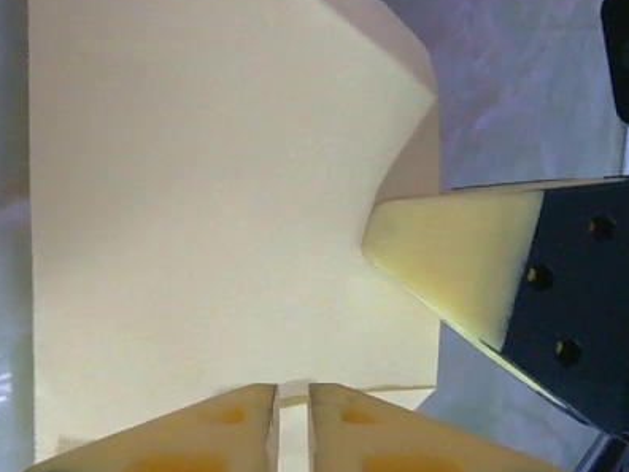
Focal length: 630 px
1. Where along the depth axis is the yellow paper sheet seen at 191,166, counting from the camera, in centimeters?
13.5 cm
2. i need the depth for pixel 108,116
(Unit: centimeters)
12.1 cm
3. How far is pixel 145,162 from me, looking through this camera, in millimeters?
128 mm
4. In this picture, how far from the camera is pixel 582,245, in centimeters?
13.7 cm
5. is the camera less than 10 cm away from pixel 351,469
yep
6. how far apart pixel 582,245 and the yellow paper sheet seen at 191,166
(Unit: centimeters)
8.6 cm
